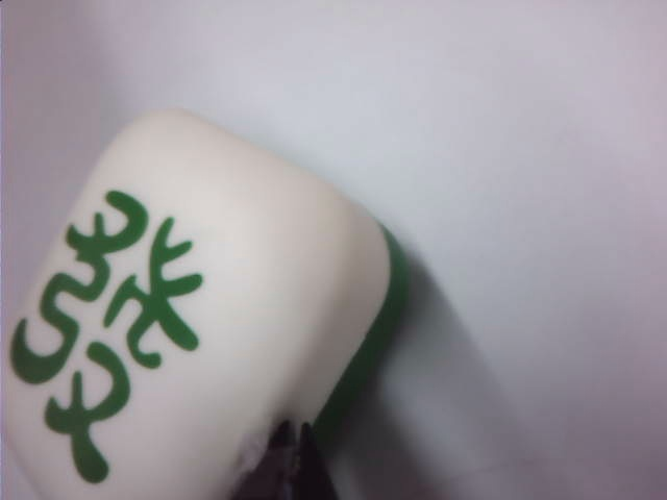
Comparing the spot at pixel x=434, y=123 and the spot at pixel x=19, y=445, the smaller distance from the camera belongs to the spot at pixel x=19, y=445.
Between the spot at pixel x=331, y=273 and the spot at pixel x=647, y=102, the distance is 102 mm.
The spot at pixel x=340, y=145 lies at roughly 166 mm from the camera.
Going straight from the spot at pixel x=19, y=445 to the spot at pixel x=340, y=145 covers 124 mm.
